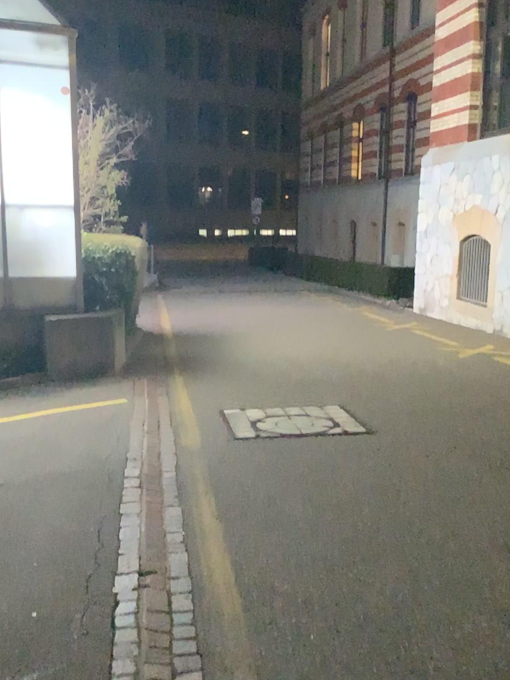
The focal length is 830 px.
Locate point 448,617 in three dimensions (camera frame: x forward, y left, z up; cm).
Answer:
(328, -78, -112)

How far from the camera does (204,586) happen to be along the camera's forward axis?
3.63 m

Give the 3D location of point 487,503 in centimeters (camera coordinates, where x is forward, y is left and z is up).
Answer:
(459, -130, -92)

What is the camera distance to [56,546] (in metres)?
4.10

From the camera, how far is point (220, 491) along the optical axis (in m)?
4.87

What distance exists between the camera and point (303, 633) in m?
3.20

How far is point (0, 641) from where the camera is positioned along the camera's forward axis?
320cm

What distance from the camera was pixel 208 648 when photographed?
10.2 feet

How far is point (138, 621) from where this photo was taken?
3.30 m

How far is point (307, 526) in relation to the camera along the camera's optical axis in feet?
14.2

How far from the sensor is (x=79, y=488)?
4.99 metres

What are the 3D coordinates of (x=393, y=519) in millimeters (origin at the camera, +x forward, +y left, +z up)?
(4405, -740, -961)
